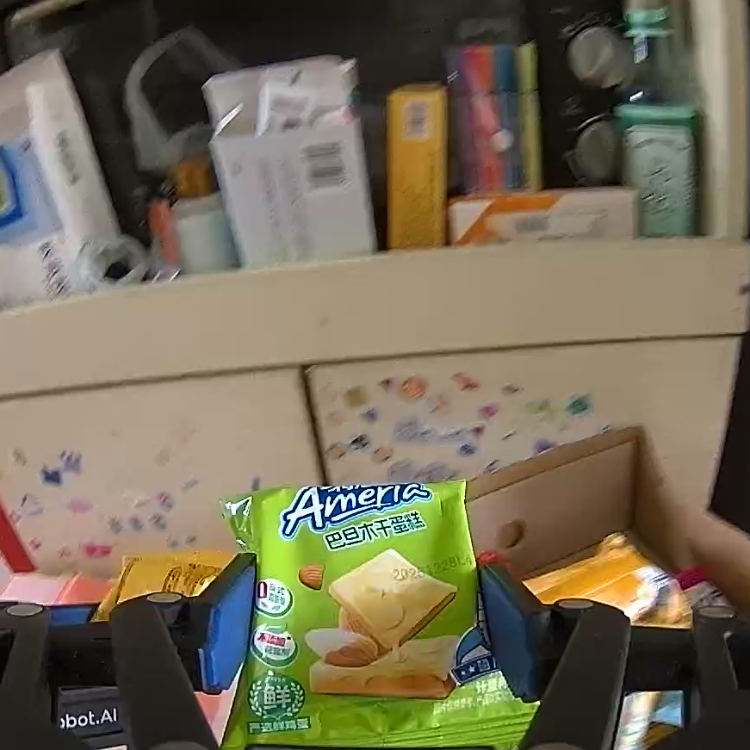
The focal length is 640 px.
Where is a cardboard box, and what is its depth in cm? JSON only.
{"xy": [418, 158], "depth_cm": 33.1}
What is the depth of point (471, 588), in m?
0.13
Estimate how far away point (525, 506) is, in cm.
36.6
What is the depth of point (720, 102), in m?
0.29
